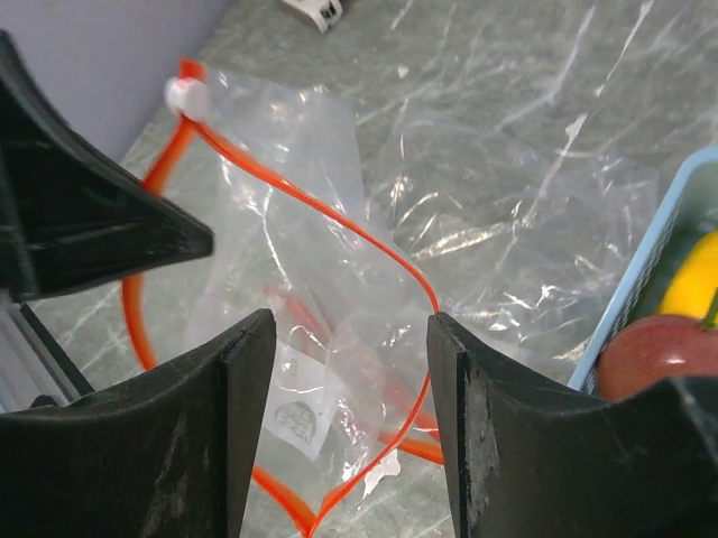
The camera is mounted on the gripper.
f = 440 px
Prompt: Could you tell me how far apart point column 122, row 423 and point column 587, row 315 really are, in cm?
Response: 29.1 cm.

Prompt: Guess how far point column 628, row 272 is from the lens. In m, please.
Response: 0.212 m.

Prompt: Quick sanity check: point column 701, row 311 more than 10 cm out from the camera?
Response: Yep.

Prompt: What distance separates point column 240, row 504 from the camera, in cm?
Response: 11.1 cm.

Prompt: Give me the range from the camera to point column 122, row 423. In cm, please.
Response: 5.9 cm.

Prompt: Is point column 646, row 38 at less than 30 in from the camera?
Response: Yep.

